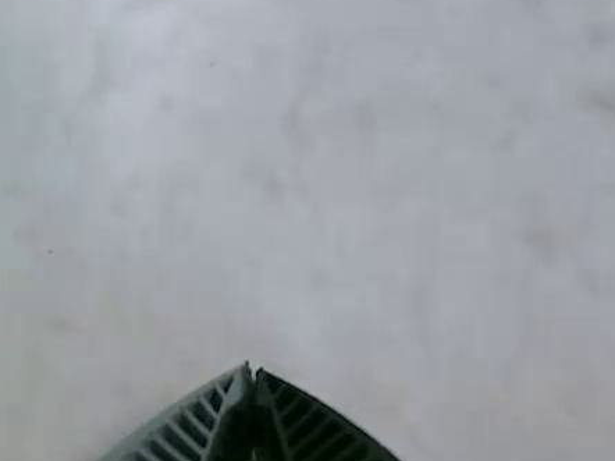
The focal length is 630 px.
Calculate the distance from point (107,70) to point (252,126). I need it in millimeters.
~39 mm
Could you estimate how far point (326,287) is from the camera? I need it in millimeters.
~138 mm
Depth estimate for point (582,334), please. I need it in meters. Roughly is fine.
~0.13 m
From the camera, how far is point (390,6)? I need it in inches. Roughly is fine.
~6 in
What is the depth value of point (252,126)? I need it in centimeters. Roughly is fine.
~15 cm
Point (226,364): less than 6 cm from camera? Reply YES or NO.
NO
